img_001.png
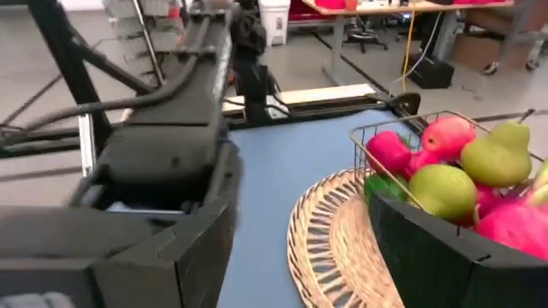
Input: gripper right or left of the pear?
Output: Left.
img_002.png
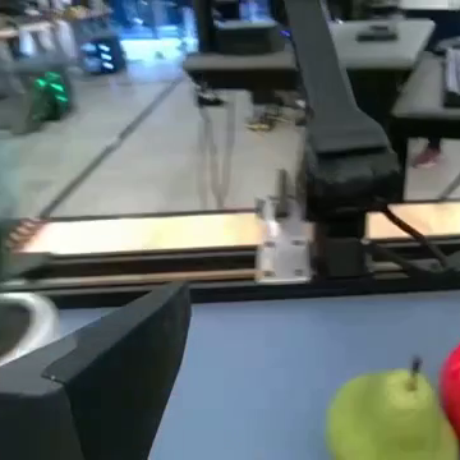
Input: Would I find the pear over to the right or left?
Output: Right.
